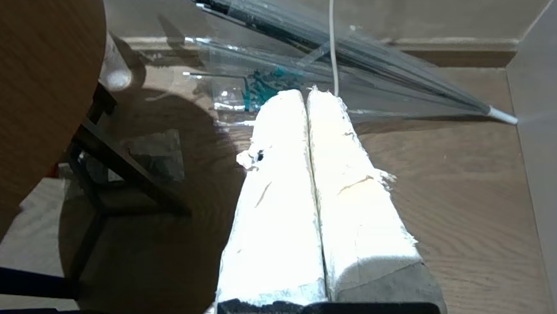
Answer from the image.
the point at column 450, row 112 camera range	74.6 cm
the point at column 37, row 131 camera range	28.1 cm
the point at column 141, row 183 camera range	54.3 cm
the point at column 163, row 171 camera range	77.8 cm
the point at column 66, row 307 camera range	67.9 cm
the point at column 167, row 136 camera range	79.6 cm
